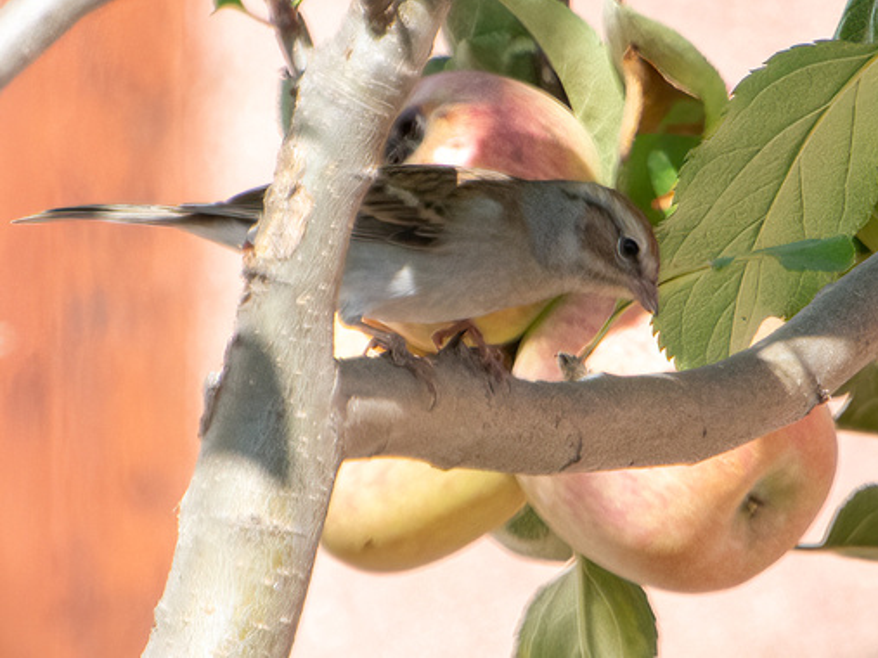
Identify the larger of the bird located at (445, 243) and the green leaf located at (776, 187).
Going with the bird.
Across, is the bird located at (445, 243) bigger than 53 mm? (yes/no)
no
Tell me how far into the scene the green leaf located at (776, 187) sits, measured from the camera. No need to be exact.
325 mm, roughly.
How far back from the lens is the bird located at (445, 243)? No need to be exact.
Close to 385 mm.
